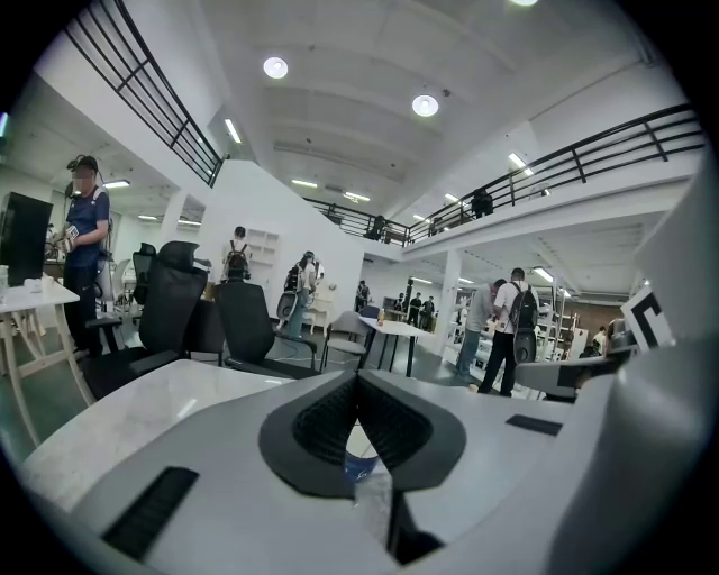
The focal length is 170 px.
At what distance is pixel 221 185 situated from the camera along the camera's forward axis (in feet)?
9.498

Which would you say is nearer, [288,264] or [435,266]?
[288,264]

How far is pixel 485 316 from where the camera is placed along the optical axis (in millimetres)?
2019

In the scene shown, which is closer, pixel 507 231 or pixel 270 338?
pixel 270 338

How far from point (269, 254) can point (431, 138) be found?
546.6cm

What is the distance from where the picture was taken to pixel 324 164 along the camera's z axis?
573.3 cm

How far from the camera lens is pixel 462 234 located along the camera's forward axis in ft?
9.321

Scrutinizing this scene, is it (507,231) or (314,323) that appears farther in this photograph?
(314,323)

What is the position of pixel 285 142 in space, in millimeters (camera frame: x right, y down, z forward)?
(-2603, -5332, 4745)

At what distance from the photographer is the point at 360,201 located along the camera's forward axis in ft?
24.342

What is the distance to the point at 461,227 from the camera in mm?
2827

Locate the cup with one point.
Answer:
(361, 459)

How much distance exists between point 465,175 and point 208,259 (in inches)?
289.04

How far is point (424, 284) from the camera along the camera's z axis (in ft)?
18.240

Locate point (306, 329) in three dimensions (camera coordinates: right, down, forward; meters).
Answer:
(-1.053, 0.849, 3.334)

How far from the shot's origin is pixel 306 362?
2.065 meters

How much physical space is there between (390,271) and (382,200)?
4.012m

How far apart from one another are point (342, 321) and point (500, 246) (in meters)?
2.928
